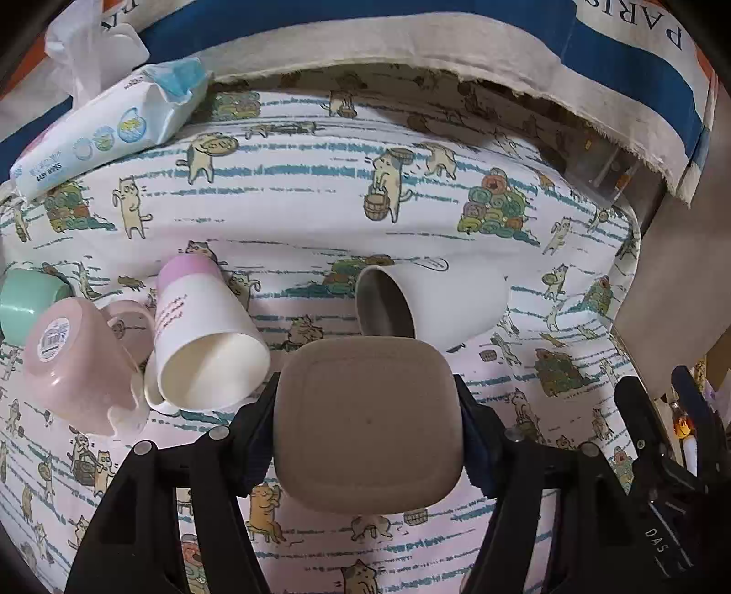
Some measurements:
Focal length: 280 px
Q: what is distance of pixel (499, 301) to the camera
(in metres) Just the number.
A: 0.216
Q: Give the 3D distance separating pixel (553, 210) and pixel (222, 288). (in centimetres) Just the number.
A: 29.5
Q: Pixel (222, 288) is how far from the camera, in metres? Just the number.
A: 0.181
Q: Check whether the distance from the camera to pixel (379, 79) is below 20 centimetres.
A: Nope
